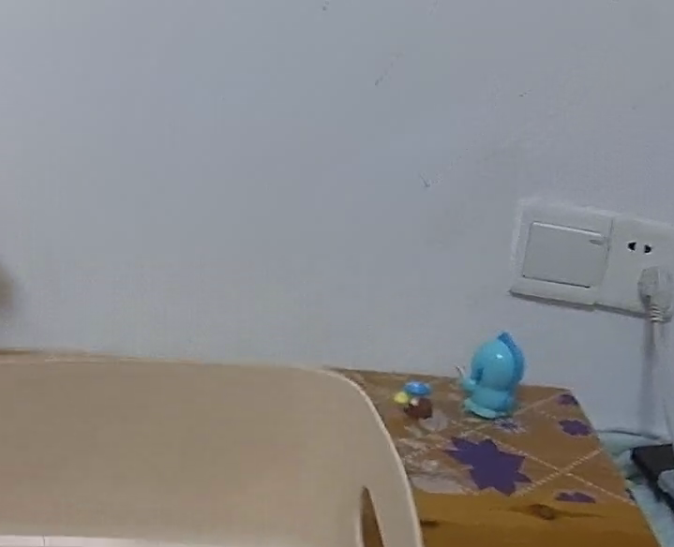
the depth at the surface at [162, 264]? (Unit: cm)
61.8 cm or so.

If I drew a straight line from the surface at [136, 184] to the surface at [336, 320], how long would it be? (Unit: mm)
Best guess: 216 mm.

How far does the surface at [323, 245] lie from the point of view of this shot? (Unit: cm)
It's roughly 61.6 cm from the lens.

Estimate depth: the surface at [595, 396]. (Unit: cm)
65.7 cm, roughly.

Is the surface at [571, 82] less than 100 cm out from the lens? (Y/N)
Y

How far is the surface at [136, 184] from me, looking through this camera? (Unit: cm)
About 59.8 cm from the camera.

